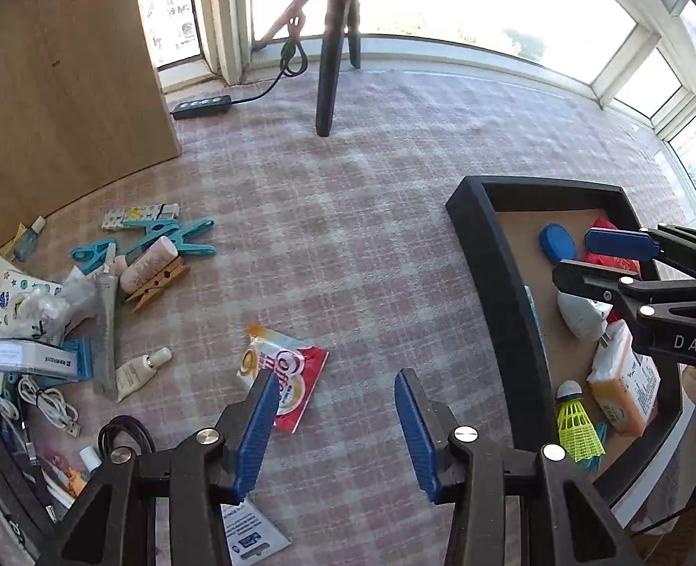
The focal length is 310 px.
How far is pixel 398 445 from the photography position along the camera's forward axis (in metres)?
0.180

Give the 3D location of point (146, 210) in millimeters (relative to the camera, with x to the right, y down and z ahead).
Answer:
(-160, -59, 203)

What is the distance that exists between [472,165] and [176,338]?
298mm

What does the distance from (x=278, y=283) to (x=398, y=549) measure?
0.688 ft

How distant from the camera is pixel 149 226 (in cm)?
19.3

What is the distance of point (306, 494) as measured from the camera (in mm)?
161

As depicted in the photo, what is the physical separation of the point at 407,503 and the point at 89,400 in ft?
0.791

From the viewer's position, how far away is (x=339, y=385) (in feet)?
0.619

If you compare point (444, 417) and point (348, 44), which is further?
point (348, 44)

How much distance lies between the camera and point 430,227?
237 millimetres

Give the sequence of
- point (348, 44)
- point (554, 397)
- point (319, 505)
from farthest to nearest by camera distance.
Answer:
point (348, 44)
point (554, 397)
point (319, 505)

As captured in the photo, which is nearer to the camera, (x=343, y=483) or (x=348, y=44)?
(x=343, y=483)

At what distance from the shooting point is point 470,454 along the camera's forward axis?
0.065m

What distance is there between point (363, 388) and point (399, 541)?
4.67 inches

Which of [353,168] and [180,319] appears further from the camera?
[353,168]

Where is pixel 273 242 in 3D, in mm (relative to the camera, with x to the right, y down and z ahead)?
(-53, -29, 214)

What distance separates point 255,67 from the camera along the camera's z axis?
0.924 feet

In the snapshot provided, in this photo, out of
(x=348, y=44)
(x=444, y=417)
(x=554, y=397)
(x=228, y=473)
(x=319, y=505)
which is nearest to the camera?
(x=228, y=473)

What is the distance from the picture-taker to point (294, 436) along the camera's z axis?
0.173 meters

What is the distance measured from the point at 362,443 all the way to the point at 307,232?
15.0 cm

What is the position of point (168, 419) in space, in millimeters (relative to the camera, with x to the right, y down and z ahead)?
(-118, 89, 163)

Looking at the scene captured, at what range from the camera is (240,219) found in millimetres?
216

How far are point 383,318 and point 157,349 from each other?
0.158 metres
